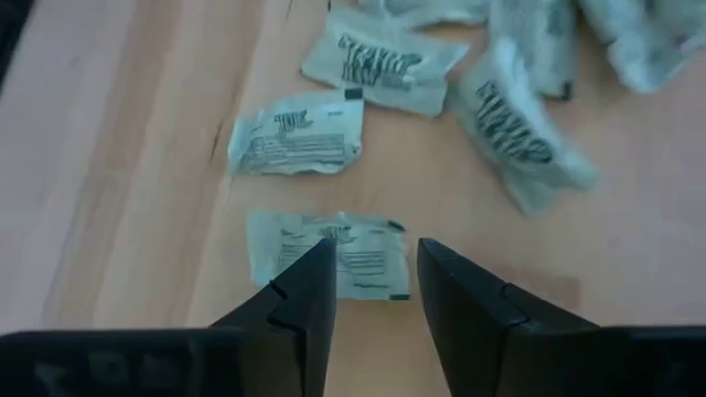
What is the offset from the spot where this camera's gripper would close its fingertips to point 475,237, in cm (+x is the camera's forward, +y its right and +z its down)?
(1.0, 3.1, -0.5)

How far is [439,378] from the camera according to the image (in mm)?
112

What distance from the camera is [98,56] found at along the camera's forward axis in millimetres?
174

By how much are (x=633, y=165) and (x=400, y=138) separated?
75 millimetres

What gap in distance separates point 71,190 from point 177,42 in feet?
0.270

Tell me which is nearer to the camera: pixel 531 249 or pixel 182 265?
pixel 531 249

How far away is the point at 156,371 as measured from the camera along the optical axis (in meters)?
0.035

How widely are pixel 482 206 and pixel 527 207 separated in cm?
1.4

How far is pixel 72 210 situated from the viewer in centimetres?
15.7

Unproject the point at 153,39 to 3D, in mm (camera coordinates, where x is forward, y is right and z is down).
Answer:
(168, -93, -75)

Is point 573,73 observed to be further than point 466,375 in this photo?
Yes

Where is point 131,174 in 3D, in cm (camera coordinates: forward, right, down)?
(15.4, -9.5, -1.0)

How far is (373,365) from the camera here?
0.385 feet

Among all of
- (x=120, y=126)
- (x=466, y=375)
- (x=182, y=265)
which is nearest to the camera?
(x=466, y=375)

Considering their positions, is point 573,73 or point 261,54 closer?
point 573,73

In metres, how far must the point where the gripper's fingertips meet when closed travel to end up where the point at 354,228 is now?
0.019

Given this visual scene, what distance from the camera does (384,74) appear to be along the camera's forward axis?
0.132m

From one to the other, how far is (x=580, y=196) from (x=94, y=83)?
0.212 meters

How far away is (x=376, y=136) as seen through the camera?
0.134 m

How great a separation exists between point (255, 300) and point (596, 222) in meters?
0.106

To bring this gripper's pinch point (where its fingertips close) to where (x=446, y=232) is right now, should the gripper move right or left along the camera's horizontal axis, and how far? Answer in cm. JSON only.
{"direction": "right", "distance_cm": 2.1}

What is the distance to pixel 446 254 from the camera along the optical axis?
0.095 metres

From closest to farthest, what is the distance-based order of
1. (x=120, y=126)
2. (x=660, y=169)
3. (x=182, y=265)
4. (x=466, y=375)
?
1. (x=466, y=375)
2. (x=660, y=169)
3. (x=182, y=265)
4. (x=120, y=126)

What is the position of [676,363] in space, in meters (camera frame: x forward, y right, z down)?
(0.036, 0.033, 0.017)

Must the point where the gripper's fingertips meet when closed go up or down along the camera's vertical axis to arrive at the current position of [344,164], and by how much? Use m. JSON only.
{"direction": "up", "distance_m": 0.031}

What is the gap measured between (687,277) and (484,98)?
7.9cm

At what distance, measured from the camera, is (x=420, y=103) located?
12.8cm
